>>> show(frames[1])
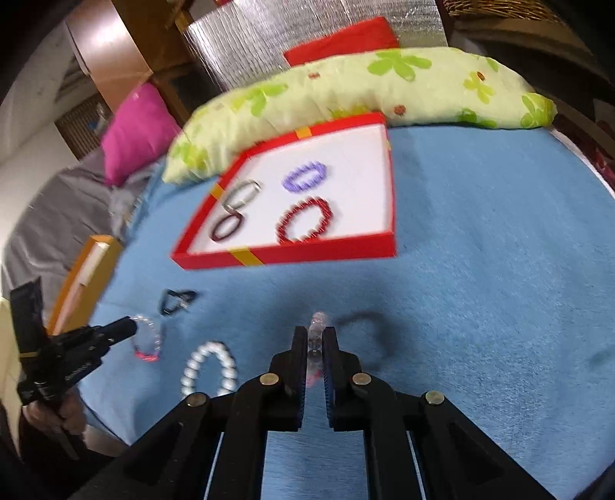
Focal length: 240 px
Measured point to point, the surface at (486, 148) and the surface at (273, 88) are 33.6 cm apart.
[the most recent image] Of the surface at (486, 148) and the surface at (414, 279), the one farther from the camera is the surface at (486, 148).
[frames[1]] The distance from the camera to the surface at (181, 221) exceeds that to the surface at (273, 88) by 9.9 cm.
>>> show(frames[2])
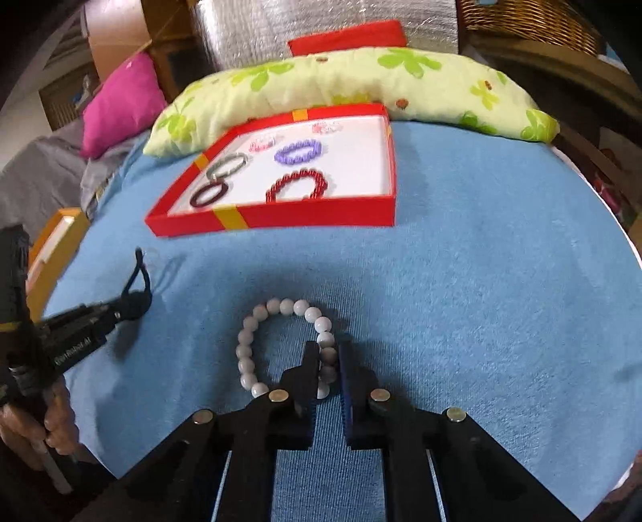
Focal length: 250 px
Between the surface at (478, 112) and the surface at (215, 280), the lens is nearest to the surface at (215, 280).
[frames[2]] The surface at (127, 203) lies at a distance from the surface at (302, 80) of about 39.8 cm.
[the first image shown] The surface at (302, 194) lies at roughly 27.1 cm from the camera.
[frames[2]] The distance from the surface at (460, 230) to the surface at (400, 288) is 7.9 cm.
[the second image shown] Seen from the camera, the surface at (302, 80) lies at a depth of 27.6 cm.
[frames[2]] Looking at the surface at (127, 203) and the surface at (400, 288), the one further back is the surface at (127, 203).
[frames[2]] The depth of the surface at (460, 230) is 17.4 cm.
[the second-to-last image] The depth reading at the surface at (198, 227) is 31.0 cm.
